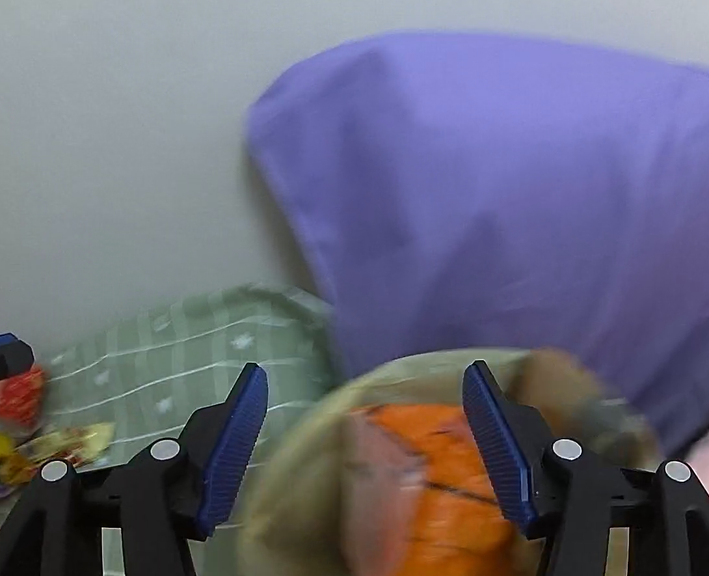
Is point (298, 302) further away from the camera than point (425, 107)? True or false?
True

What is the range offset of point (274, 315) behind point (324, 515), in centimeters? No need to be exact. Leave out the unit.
18

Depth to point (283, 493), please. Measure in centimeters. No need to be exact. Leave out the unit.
21

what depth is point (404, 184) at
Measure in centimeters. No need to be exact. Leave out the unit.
28

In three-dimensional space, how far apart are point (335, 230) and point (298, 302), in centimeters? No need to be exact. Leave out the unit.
9

